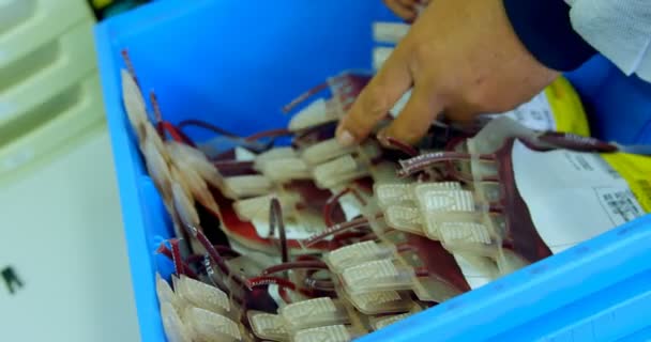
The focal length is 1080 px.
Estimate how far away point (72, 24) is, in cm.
93.9
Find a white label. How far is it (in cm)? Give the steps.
Location: (572, 195)
Opposite edges: (513, 169), (632, 219)
Size in pixels = sqrt((632 - 513)^2 + (219 - 169)^2) = 129 px
True size: about 9.0 cm
Depth = focal length * true size / size in pixels = 1080 * 9.0 / 129 = 75.3 cm
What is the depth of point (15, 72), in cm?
93.8
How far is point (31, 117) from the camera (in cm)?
96.5
